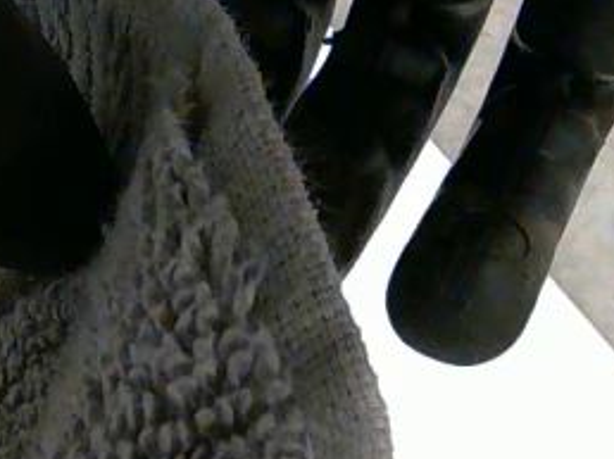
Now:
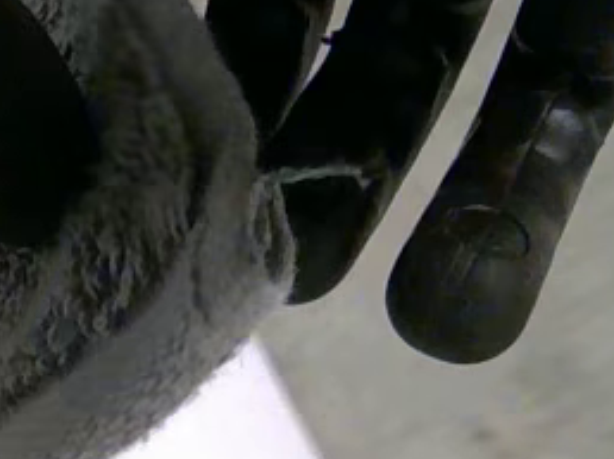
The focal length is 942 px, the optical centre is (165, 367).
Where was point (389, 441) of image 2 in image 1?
out of view
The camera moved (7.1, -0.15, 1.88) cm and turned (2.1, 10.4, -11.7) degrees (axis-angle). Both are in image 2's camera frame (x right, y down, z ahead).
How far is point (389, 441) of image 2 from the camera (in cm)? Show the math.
Same point in image 1: out of view, so can't triangulate
Estimated depth ≈ 62.7 cm
